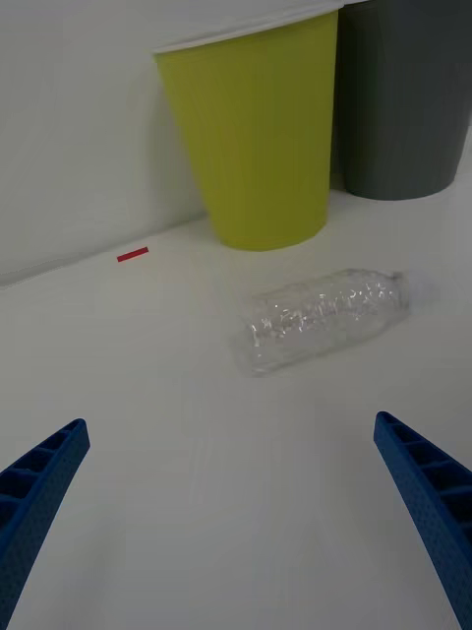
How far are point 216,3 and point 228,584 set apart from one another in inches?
23.27

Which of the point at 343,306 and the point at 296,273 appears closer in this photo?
the point at 343,306

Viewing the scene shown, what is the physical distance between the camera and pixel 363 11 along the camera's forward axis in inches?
15.74

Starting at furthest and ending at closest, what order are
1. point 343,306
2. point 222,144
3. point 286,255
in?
point 286,255
point 222,144
point 343,306

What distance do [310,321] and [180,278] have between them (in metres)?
0.218

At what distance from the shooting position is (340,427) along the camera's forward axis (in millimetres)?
277

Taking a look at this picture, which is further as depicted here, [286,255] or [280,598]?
[286,255]

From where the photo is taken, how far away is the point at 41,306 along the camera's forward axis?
492 mm

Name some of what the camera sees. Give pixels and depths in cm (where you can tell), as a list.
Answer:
- light green bin (256,134): 39.1 cm
- gray bin (403,94): 44.1 cm
- small clear ribbed PET bottle (321,320)

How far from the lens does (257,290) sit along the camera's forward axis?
424mm

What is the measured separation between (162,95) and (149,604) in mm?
535

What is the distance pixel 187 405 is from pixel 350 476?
13.8cm

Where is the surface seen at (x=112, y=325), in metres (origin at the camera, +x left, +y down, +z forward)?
(0.135, 0.009, 0.428)

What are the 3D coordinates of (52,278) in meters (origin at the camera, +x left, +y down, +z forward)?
(0.259, -0.055, 0.548)

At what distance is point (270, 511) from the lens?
24.1cm

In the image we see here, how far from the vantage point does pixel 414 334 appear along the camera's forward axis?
0.330 metres

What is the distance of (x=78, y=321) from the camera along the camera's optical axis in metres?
0.449

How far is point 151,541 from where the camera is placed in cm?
24.1
